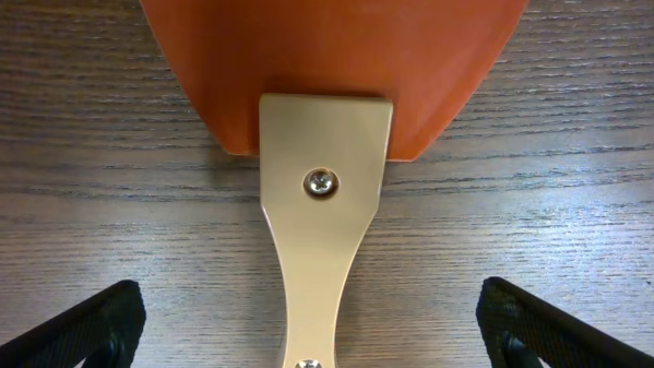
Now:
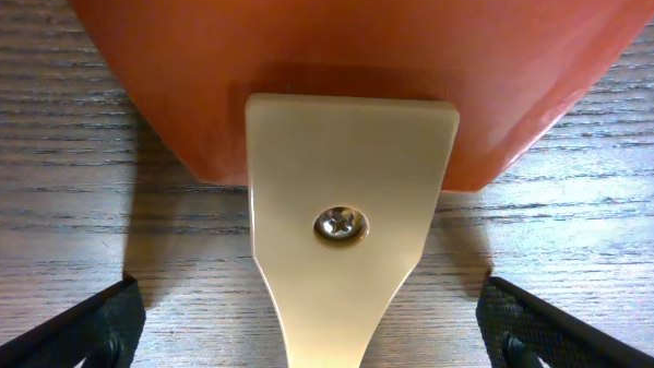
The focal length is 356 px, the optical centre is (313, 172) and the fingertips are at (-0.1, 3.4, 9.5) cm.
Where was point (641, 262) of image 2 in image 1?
[553, 225]
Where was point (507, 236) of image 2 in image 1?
[449, 204]
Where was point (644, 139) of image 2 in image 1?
[534, 128]
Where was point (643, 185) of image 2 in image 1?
[541, 163]
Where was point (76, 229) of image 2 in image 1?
[132, 198]
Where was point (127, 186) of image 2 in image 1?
[173, 164]
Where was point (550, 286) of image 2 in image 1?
[487, 246]
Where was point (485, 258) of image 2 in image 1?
[435, 222]
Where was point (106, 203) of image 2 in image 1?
[155, 177]
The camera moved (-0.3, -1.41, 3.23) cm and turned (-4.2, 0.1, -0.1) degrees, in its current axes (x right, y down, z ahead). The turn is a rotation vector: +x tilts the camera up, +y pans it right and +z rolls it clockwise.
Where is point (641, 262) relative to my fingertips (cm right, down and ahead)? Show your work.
In image 1: (553, 225)
Lens distortion: small
Without the rotation = (553, 225) rotated by (4.2, -0.1, 0.1) degrees = (550, 199)
Disparity in x = 550 − 641 = -91 px
Pixels from centre = 550 − 313 = 237 px
Depth = (focal length × move right − pixels from centre × move ahead) / disparity = (356 × (-0.3) − 237 × 3.23) / (-91) = (-106.8 − 765.51) / (-91) = -872.31 / (-91) = 9.6 cm
Right of the camera ≈ 9.0 cm
Down from the camera ≈ 2.5 cm
Offset = (right, down, depth) − fingertips = (9.0, 2.5, 9.6) − (-0.1, 3.4, 9.5) = (9.1, -0.9, 0.1) cm
Between the fingers? no
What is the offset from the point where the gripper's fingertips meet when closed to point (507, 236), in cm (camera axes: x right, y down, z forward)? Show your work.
In image 1: (449, 204)
Lens distortion: small
Without the rotation = (449, 204) rotated by (4.2, -0.1, 0.1) degrees = (448, 178)
Disparity in x = 448 − 507 = -59 px
Pixels from centre = 448 − 313 = 135 px
Depth = (focal length × move right − pixels from centre × move ahead) / disparity = (356 × (-0.3) − 135 × 3.23) / (-59) = (-106.8 − 436.05) / (-59) = -542.85 / (-59) = 9.2 cm
Right of the camera = (x − centre x) × depth / focal length = (507 − 313) × 9.2 / 356 = 5.0 cm
Down from the camera = (y − centre y) × depth / focal length = (236 − 172) × 9.2 / 356 = 1.7 cm
Offset = (right, down, depth) − fingertips = (5.0, 1.7, 9.2) − (-0.1, 3.4, 9.5) = (5.1, -1.7, -0.3) cm
Between the fingers? no
